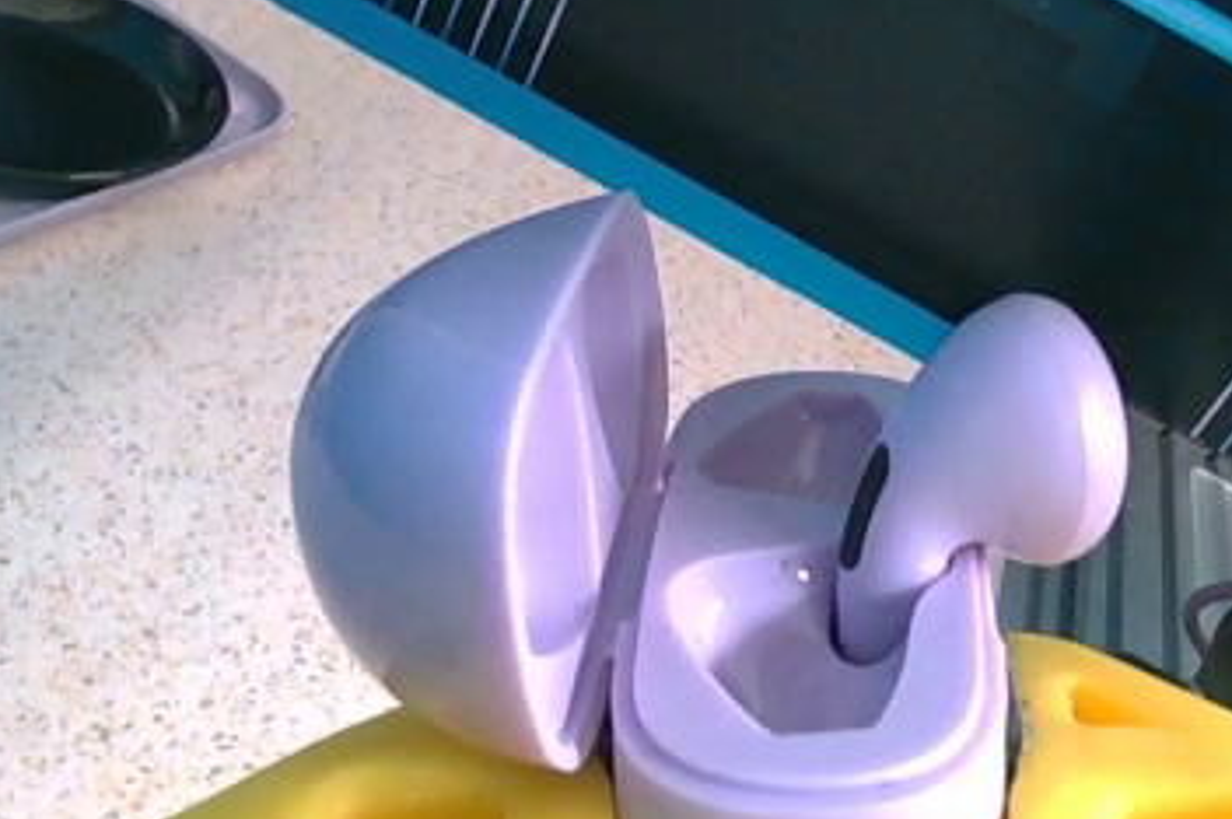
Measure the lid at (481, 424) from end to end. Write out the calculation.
Actual span ~ 2.8 cm
Opposite edges: (438, 722), (511, 227)
Apparent span = sqrt((511 - 438)**2 + (722 - 227)**2) = 500 px
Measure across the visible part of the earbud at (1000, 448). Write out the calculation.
Actual span ~ 1.8 cm
Opposite edges: (843, 530), (1116, 388)
Apparent span = sqrt((1116 - 843)**2 + (530 - 388)**2) = 308 px
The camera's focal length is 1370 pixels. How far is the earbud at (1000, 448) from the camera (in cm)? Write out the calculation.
Distance = focal length * actual span / apparent span = 1370 * 1.8 / 308 = 8.0 cm
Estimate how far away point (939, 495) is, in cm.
7.6
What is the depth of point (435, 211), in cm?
62.9
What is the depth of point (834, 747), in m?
0.063
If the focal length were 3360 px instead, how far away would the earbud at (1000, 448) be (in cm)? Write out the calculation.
Distance = focal length * actual span / apparent span = 3360 * 1.8 / 308 = 19.6 cm
